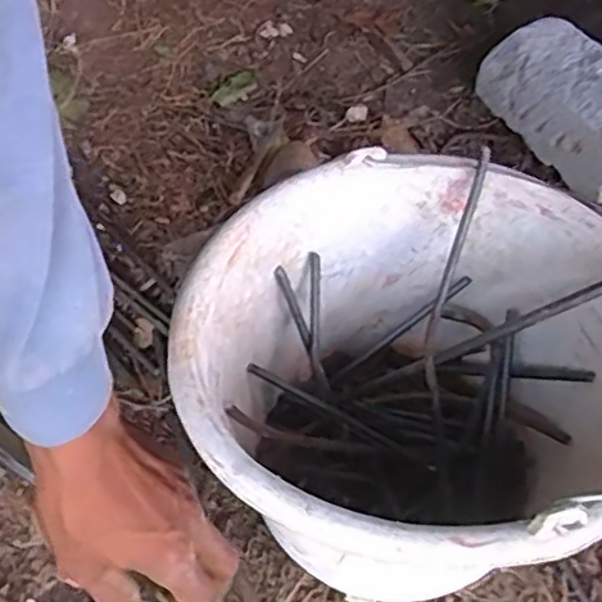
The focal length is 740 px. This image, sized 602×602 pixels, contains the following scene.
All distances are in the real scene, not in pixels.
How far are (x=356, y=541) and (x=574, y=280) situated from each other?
0.823ft

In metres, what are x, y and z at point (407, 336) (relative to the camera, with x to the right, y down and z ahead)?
(0.082, 0.028, 0.577)

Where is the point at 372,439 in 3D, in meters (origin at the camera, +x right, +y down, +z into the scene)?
(0.049, 0.095, 0.512)

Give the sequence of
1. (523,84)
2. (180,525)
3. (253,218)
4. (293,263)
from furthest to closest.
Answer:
(523,84) > (293,263) > (253,218) > (180,525)

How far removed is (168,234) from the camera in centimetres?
67.0

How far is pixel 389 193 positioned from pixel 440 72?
37.1cm

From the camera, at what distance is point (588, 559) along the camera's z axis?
0.53 meters

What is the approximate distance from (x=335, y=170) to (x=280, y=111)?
300 millimetres

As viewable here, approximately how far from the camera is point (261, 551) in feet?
1.69

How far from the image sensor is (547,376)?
1.662 ft

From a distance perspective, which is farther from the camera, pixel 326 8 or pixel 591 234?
pixel 326 8

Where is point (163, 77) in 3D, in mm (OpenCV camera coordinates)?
(-145, -235, 779)

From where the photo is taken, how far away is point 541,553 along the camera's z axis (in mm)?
329

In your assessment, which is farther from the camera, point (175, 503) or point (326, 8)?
point (326, 8)

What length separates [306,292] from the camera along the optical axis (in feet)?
1.66

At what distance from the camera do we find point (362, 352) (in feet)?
1.92

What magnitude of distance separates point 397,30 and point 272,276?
47.8 cm

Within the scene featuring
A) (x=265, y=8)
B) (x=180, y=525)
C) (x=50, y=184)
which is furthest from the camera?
(x=265, y=8)

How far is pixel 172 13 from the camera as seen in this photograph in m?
0.83

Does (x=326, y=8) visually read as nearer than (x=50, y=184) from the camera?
No

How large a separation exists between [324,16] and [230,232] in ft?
1.66

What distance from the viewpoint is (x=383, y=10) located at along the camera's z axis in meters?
0.85

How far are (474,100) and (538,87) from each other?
0.08 m
